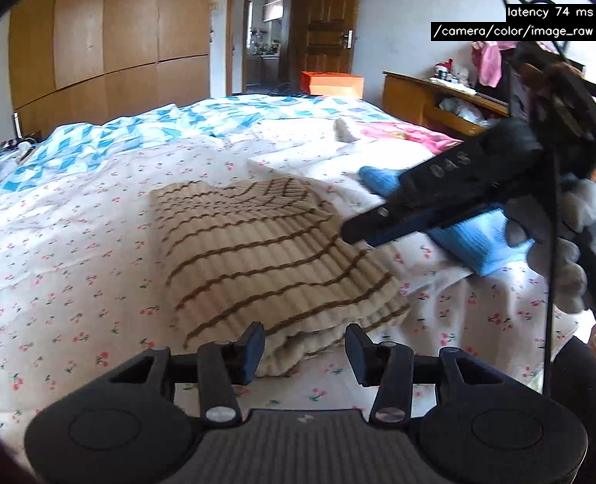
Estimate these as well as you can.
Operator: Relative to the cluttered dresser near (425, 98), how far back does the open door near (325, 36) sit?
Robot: approx. 97.6cm
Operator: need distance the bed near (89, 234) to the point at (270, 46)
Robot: approx. 644.6cm
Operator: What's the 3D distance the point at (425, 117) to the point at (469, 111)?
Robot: approx. 28.6cm
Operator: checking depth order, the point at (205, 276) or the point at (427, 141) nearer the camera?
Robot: the point at (205, 276)
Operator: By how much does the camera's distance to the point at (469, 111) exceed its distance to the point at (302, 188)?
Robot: approx. 74.7cm
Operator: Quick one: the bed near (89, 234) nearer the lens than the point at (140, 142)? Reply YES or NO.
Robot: YES
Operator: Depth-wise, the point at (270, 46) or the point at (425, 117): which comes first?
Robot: the point at (425, 117)
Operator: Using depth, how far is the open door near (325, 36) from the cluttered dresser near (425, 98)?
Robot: approx. 162.3cm
